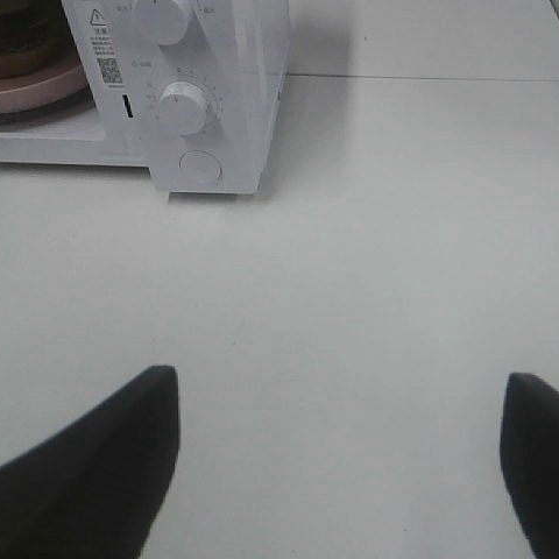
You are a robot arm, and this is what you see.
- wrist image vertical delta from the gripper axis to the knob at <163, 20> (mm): 81 up
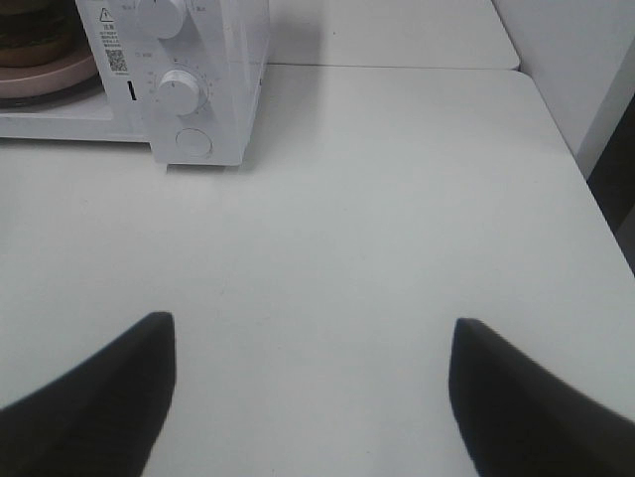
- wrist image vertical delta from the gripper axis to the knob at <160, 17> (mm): 81 up
